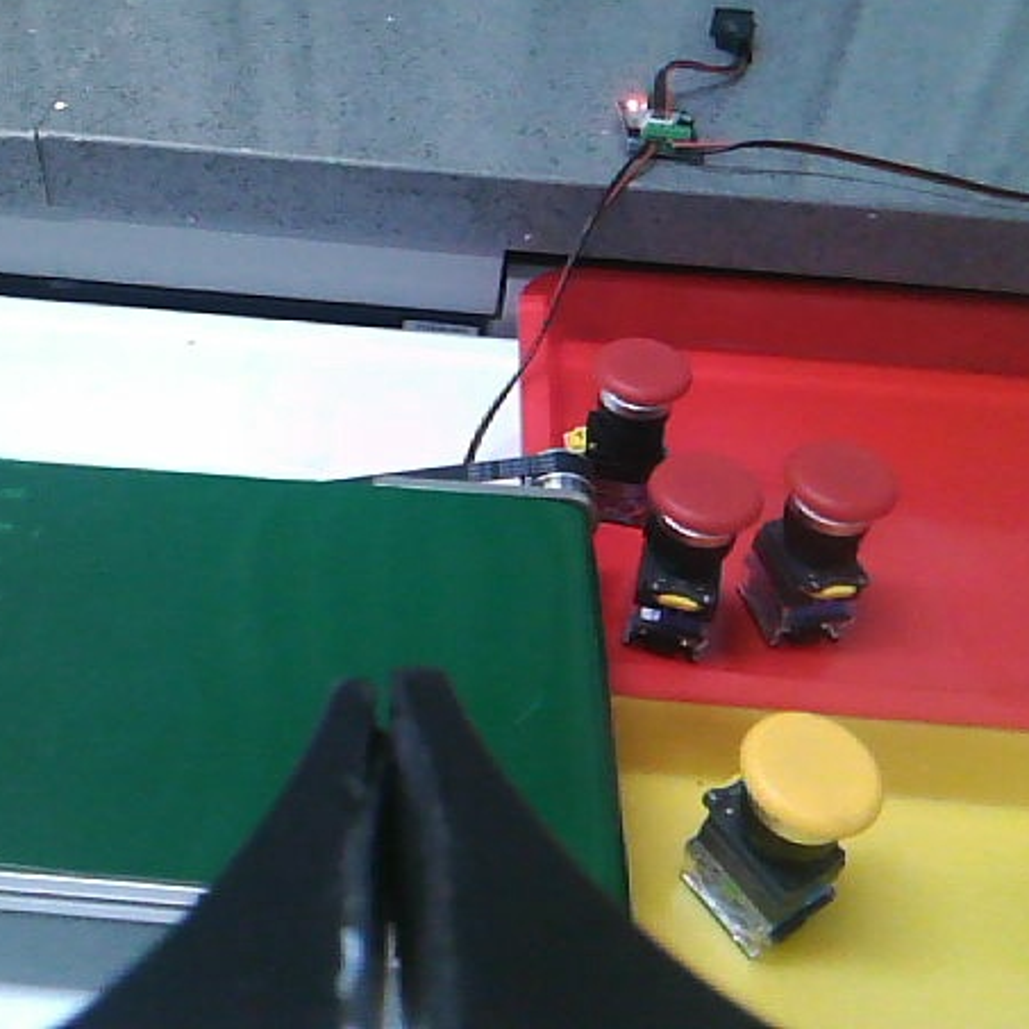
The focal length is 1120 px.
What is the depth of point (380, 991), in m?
0.065
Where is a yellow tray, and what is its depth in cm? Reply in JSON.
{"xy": [966, 921], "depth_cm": 35.3}
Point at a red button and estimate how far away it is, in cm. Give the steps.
Location: (705, 494)
Edges: (657, 469), (755, 518)
Apparent size = √((755 - 657)² + (518 - 469)²) = 110 px
Real size ≈ 3.6 cm
Distance from the camera = focal length × real size / apparent size = 1120 × 3.6 / 110 = 36.7 cm
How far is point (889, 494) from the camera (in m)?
0.385
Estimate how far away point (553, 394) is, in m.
0.509
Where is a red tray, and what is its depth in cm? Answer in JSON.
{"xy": [982, 391], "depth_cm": 55.0}
